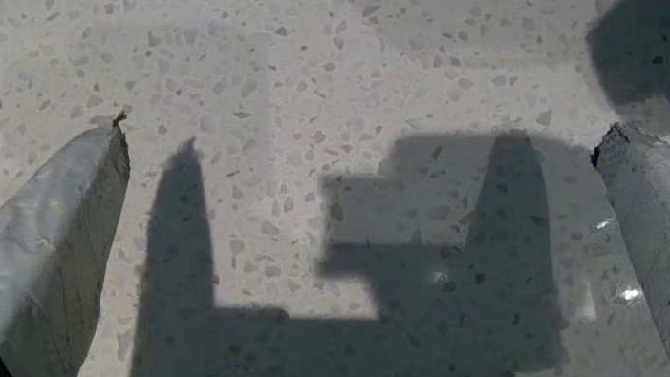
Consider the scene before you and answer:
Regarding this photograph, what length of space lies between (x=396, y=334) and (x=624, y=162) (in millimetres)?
67

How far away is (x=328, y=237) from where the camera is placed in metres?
0.157

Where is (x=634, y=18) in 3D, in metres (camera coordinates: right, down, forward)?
(0.084, -0.048, 0.175)

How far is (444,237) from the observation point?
6.21 inches

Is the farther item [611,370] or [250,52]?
[250,52]

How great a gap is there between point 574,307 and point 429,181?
0.046 meters

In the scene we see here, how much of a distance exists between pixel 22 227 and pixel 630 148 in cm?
10.5

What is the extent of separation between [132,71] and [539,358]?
12.9 centimetres

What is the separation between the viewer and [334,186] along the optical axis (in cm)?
16.0

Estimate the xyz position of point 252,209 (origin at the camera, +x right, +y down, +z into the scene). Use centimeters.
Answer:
(-2.1, 0.5, 15.8)

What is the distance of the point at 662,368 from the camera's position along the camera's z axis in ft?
0.492

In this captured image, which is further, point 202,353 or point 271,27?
point 271,27

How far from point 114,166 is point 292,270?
0.056 metres

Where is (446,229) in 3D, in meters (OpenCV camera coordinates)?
(0.028, 0.010, 0.158)

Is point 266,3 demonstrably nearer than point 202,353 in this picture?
No

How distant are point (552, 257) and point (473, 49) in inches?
2.33

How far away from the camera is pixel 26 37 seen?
0.562 feet

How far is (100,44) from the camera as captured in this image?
0.171 m

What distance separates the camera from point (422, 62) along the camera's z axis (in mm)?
168

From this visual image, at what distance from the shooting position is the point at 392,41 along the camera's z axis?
170mm

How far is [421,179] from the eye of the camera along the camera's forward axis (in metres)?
0.161
